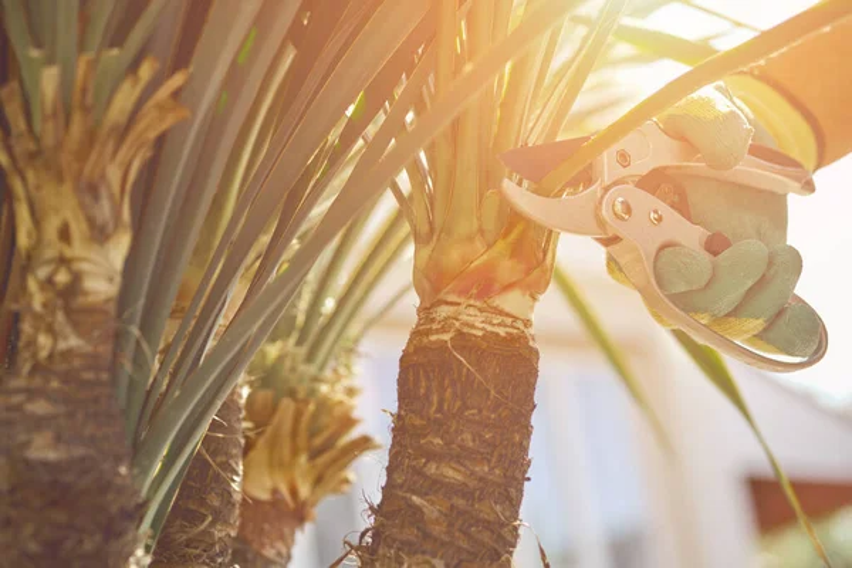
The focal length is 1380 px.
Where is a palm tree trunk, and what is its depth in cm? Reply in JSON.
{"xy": [457, 440], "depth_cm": 74.9}
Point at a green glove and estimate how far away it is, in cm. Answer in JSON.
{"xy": [747, 225], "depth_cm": 84.8}
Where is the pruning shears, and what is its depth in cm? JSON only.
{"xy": [651, 215], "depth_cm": 81.2}
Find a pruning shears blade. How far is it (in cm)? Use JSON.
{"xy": [540, 158], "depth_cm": 77.3}
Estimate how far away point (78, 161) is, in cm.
64.6
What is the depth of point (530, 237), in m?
0.79
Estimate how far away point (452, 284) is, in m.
0.79
